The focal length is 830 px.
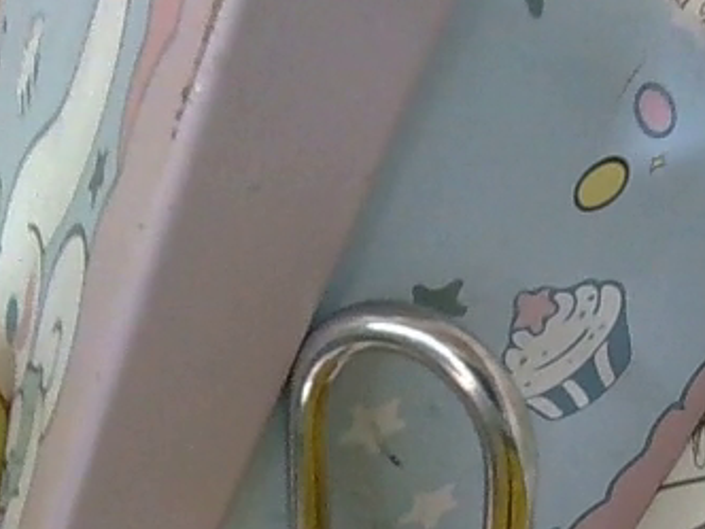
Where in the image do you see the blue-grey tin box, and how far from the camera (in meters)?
(635,211), 0.083 meters

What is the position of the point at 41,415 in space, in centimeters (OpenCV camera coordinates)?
(-2.9, 1.4, 8.0)

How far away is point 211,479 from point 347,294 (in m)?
0.020

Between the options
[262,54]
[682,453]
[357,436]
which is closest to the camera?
[262,54]

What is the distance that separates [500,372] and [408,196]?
17mm

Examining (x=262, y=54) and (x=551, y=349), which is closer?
(x=262, y=54)

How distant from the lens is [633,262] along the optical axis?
8.5 centimetres

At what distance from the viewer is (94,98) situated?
85 millimetres

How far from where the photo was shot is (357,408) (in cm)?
7.9

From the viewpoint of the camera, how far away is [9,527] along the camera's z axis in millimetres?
84

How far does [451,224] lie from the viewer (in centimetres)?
7.5

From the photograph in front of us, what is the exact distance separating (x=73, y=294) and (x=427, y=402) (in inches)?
1.34

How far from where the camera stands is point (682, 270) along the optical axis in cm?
8.8

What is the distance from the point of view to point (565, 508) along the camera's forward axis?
98 mm

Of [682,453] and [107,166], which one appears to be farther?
[682,453]

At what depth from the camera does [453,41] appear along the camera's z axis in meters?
0.069

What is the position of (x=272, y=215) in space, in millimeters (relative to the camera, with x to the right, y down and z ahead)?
(-6, -4, 64)

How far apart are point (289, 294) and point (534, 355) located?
31 mm
